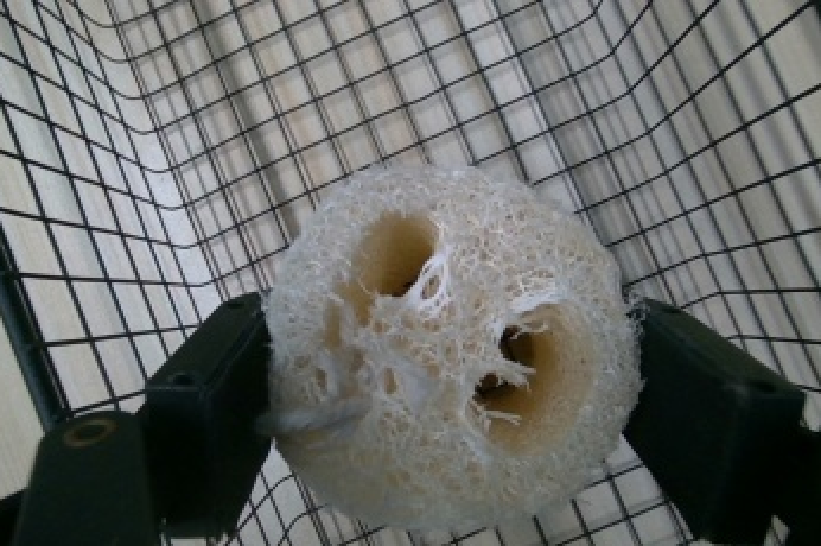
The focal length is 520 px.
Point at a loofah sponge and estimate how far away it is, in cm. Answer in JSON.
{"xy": [454, 357], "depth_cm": 6.9}
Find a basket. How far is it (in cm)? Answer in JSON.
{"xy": [150, 124], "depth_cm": 16.9}
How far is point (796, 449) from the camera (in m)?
0.062
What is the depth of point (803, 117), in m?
0.155
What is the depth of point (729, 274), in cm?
15.6
